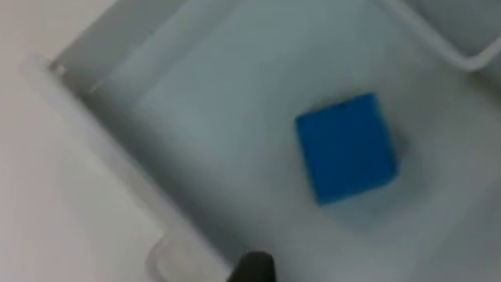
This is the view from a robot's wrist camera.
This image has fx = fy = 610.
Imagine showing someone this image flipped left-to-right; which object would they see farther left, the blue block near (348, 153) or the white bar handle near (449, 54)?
the white bar handle
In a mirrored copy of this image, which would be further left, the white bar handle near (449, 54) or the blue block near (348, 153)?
the white bar handle
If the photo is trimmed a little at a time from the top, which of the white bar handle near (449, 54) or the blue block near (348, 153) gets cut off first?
the white bar handle
